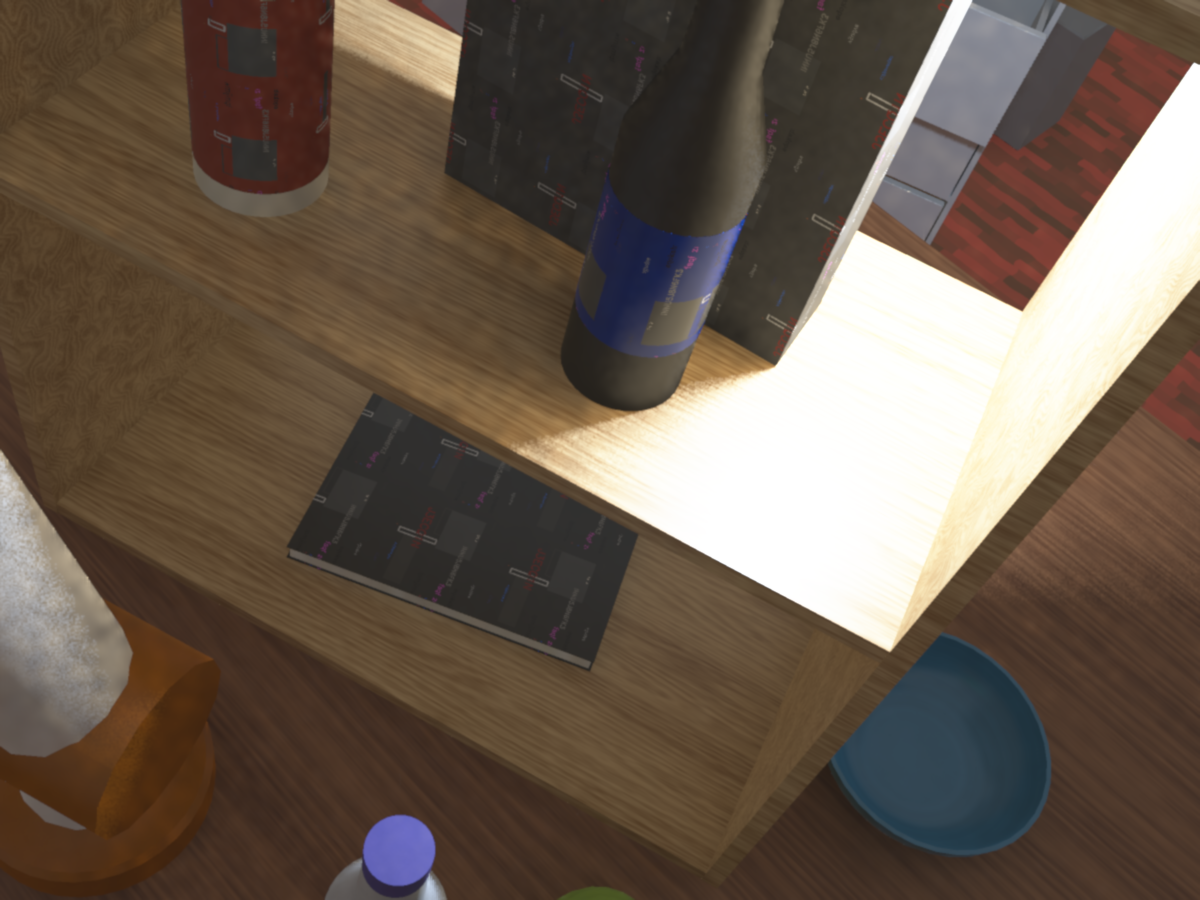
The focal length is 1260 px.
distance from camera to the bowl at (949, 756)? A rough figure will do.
34 inches
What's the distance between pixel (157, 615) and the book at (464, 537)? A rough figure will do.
8 inches
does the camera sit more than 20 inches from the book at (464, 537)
yes
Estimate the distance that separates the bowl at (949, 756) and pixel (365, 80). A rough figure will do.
23 inches
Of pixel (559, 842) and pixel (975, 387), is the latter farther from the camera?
no
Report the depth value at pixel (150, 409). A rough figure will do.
35 inches
